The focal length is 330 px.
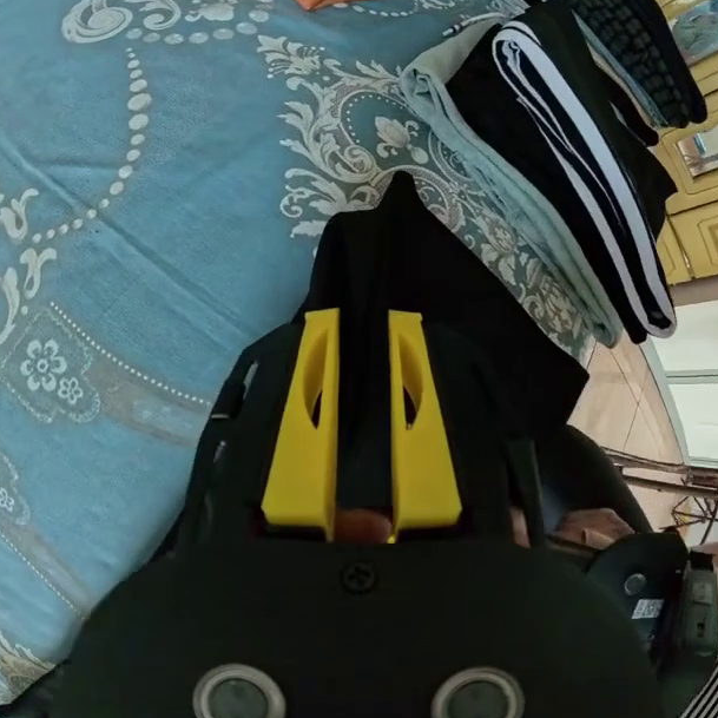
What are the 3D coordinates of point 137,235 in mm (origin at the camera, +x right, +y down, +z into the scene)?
(-202, -108, 245)

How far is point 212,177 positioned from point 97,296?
0.508 ft

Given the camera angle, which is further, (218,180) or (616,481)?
(616,481)

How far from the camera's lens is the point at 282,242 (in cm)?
29.4

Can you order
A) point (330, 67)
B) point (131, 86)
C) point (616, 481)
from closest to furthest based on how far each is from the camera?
point (131, 86), point (330, 67), point (616, 481)

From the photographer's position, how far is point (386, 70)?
0.335 meters

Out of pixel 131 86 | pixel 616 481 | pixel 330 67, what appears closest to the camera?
pixel 131 86

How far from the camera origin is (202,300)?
269 mm

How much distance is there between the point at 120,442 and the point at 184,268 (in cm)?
16.6

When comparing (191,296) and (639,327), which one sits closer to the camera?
(191,296)

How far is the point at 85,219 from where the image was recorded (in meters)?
0.225

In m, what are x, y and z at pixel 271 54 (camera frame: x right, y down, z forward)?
(-0.106, -0.357, 0.278)

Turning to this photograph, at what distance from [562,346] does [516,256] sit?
0.147 meters

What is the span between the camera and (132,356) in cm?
24.7

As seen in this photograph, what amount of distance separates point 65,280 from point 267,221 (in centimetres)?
20.1

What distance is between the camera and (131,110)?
0.753 feet

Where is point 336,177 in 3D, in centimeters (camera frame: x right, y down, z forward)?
(-2.4, -18.9, 31.3)

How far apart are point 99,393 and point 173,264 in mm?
133

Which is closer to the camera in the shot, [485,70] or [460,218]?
[485,70]

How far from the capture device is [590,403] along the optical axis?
1.659 m

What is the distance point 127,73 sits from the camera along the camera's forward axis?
0.221 metres

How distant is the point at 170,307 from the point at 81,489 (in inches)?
7.57

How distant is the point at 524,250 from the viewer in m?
0.407
